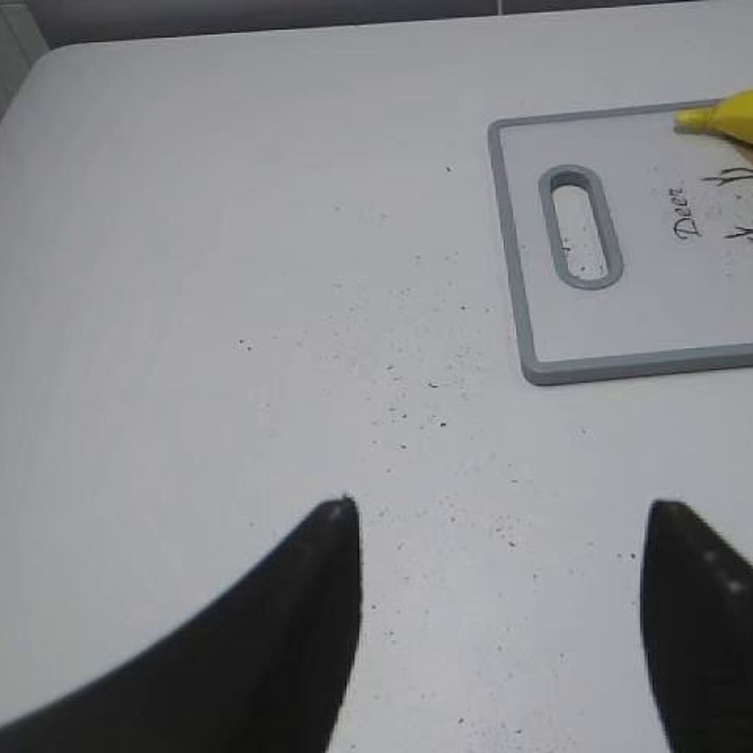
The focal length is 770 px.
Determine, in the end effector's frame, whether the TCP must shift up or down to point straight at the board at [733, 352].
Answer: down
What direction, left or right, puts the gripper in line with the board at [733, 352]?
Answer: right
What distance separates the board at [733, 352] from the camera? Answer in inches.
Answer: 15.9
